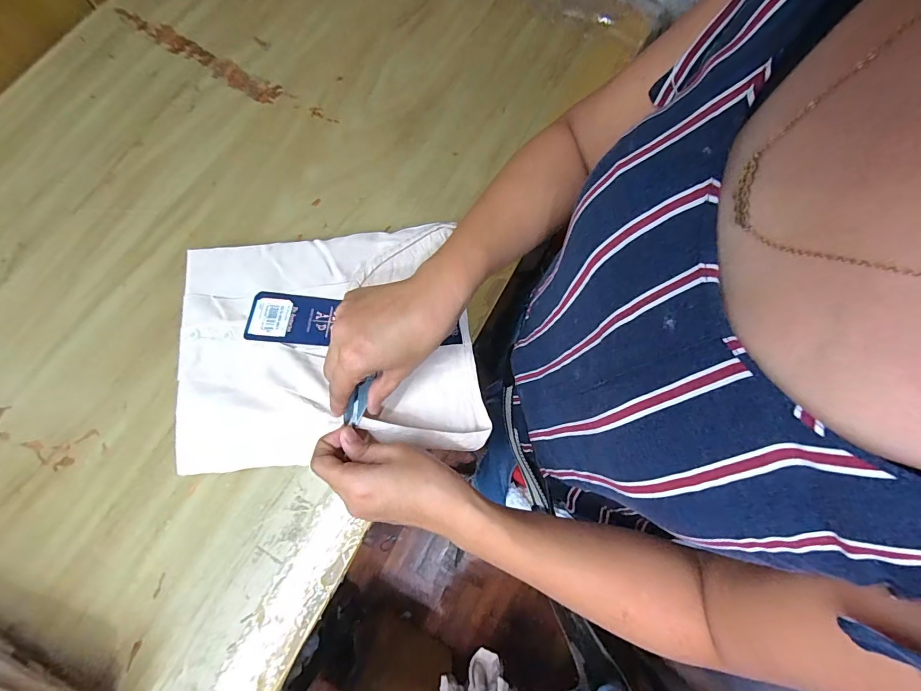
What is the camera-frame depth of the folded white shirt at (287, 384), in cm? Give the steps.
Edges: (177, 355), (474, 355)
Physical size across the view ≈ 25.7 cm
Size in the image = 474 - 177 = 297 px
Focal length ≈ 410 px
Distance from the camera = focal length × physical size / size in the image = 410 × 25.7 / 297 = 35.5 cm
